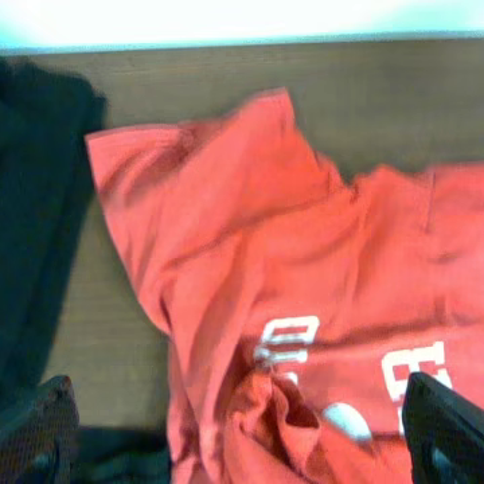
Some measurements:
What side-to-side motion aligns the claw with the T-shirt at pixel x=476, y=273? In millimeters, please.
right 194

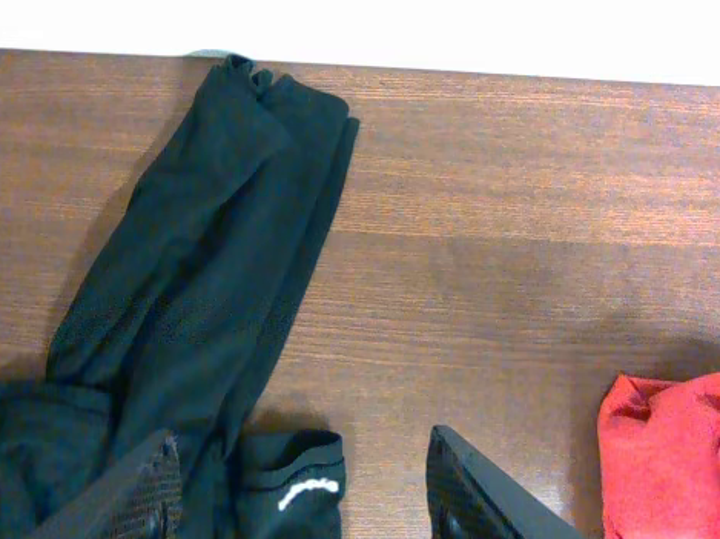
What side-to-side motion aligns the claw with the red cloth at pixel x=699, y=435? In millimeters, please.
right 277

